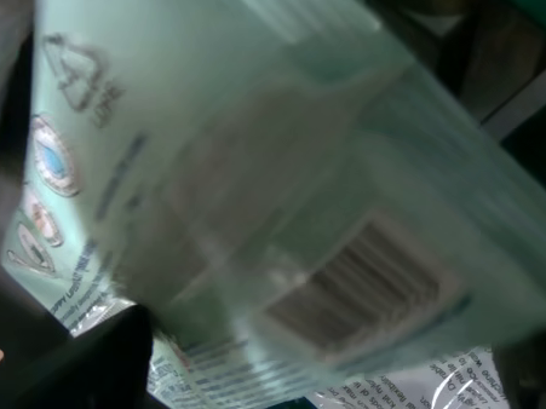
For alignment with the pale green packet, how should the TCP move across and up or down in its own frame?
0.8cm to the left, then 4.3cm up
